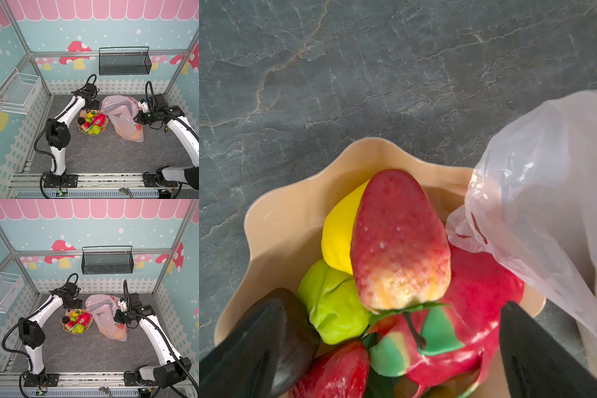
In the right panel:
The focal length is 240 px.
Operator: I'm aiming for the tan dish seen at x=278, y=224: left or right from here?
Robot: Left
Operator: What lateral correction lines the TCP up with the dragon fruit seen at x=480, y=307?
Robot: Right 58 millimetres
Operator: The red-and-cream fruit seen at x=398, y=243: how far in front of the fingers, along the direction the hand points?
Robot: Approx. 35 millimetres
Operator: Distance between end-effector fingertips and the dark brown fruit seen at x=293, y=329?
Robot: Approx. 113 millimetres
Operator: how far ahead of the gripper tips is the tan dish seen at x=278, y=224 along its axis
Robot: Approx. 99 millimetres
Operator: How far does the TCP still need to travel forward to reach the level of the dragon fruit seen at x=480, y=307?
Robot: Approx. 39 millimetres
